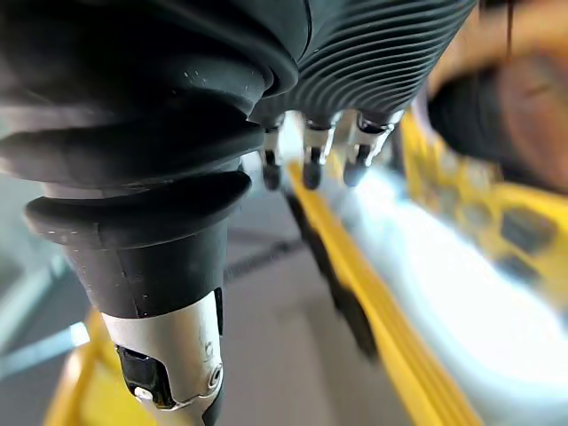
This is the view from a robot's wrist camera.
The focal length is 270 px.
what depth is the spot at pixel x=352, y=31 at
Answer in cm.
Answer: Somewhere near 7.5 centimetres.
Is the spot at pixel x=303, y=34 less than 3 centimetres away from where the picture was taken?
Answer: no
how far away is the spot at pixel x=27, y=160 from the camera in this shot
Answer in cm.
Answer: Its depth is about 5.1 centimetres.
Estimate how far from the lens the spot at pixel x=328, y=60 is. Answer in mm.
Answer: Roughly 85 millimetres from the viewpoint.
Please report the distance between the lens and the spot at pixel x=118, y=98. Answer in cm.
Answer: About 4.6 centimetres.
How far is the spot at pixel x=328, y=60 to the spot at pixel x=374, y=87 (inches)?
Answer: ~1.1 inches
